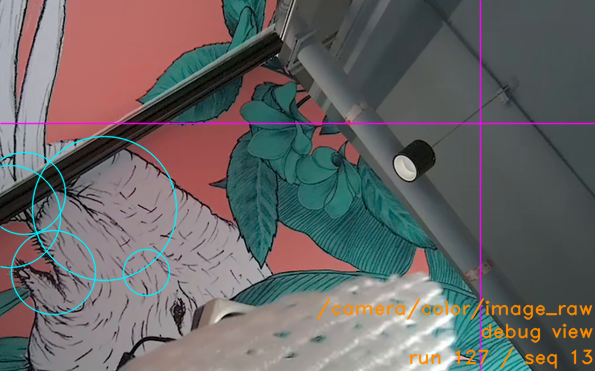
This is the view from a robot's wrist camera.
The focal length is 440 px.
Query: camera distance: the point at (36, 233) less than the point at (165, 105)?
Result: Yes.
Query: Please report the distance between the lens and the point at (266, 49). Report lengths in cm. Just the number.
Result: 96.7
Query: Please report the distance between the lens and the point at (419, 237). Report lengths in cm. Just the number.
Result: 88.3
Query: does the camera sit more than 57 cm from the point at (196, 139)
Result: Yes.
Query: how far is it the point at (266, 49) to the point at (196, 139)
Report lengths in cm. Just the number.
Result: 24.3
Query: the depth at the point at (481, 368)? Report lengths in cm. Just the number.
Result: 81.5
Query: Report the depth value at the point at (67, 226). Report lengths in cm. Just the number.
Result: 73.6
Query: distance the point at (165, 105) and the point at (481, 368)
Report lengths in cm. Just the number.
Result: 74.3
